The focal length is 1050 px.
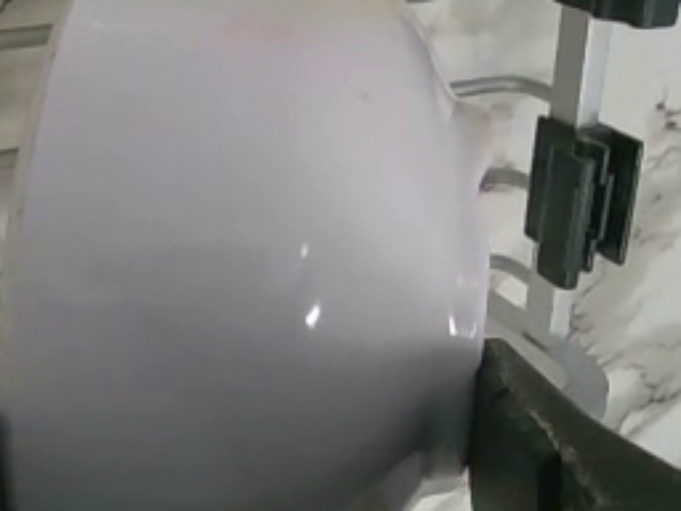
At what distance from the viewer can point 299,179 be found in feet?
0.387

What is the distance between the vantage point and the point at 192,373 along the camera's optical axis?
0.372 ft

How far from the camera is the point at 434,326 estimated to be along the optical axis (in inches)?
5.02

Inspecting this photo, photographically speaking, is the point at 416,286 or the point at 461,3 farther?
the point at 461,3

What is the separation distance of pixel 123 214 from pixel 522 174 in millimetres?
229

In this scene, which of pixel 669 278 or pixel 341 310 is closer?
pixel 341 310

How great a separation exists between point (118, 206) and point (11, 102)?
0.137m

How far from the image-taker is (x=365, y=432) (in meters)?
0.123

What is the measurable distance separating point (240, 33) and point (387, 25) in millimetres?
22

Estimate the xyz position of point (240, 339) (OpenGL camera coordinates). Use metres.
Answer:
(-0.011, -0.009, -0.114)

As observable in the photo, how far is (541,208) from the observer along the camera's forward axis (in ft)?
0.767

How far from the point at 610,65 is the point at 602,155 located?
0.116m

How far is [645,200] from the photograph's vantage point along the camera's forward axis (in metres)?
0.364

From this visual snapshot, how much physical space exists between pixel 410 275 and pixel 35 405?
0.149 ft

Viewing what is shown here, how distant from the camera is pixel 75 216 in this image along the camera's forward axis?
4.35 inches

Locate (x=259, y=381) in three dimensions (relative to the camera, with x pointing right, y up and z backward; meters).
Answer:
(-0.009, -0.014, -0.116)

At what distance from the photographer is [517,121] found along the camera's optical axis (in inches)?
12.51

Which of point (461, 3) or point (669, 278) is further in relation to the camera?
point (669, 278)

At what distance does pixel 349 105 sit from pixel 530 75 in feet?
0.659

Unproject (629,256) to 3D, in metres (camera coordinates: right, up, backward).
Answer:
(0.102, 0.000, -0.373)

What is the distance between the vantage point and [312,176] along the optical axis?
119 mm

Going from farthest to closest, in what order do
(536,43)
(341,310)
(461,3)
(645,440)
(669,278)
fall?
(645,440)
(669,278)
(536,43)
(461,3)
(341,310)

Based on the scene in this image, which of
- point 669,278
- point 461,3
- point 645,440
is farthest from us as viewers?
point 645,440
